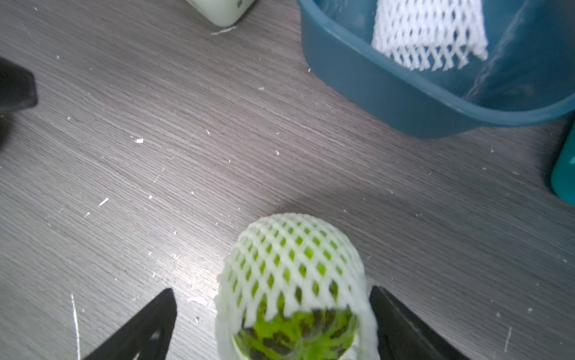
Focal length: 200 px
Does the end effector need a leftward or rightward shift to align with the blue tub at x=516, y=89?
right

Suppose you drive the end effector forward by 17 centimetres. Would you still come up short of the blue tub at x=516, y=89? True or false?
false

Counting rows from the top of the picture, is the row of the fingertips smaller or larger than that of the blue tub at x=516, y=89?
larger

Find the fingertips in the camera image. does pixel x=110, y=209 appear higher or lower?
higher

